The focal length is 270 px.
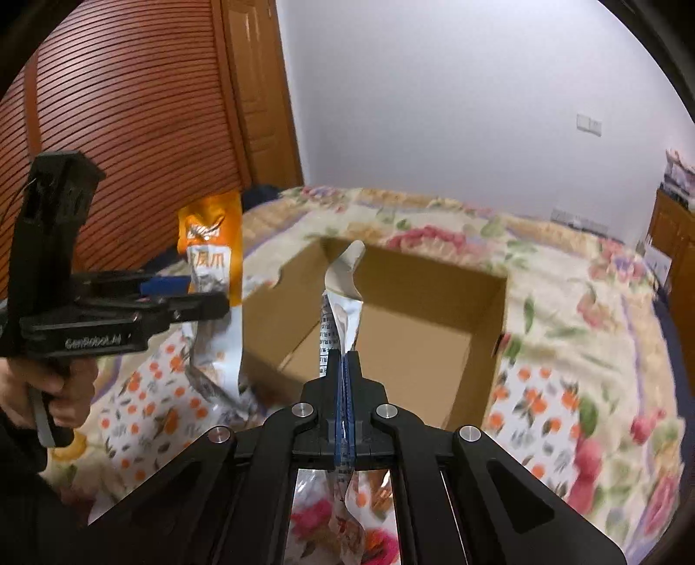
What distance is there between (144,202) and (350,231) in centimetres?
64.7

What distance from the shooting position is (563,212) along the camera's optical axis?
3.770 feet

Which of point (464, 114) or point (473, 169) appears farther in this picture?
point (473, 169)

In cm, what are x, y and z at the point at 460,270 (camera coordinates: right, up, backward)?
(16.7, 2.5, -34.6)

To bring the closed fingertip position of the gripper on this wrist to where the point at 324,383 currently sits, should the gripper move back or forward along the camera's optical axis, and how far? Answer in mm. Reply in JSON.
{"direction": "back", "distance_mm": 31}

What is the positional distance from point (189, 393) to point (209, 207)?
33.6cm

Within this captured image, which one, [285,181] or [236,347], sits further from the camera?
[285,181]

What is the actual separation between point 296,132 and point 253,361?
6.370 feet

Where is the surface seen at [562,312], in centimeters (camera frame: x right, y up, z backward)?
(47.1, -5.2, -42.1)

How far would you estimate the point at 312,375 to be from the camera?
1.240ft

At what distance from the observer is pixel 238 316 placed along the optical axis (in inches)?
7.01

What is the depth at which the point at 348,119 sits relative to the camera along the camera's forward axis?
153.3cm

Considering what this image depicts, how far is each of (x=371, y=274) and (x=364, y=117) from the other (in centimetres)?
150.1

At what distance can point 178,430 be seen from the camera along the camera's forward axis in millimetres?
306

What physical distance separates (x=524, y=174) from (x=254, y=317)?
5.297 ft

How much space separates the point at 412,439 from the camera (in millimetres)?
65

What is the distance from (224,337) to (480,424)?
21.1cm

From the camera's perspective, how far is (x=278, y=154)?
170.5cm

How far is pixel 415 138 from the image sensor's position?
1.415 metres

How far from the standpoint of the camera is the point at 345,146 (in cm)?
167.6

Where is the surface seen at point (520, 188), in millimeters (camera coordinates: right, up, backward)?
(1071, 591, -1248)

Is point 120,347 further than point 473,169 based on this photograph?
No

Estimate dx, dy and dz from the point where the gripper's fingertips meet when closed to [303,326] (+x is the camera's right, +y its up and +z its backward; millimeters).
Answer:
(-62, -27, -309)

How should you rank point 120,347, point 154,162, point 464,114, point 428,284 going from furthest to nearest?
1. point 464,114
2. point 154,162
3. point 428,284
4. point 120,347

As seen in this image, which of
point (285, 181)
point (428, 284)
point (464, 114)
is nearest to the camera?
point (428, 284)

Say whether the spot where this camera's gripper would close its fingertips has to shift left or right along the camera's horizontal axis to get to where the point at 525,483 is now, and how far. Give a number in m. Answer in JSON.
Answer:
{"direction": "right", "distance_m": 0.046}

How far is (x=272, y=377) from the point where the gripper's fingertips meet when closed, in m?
0.186
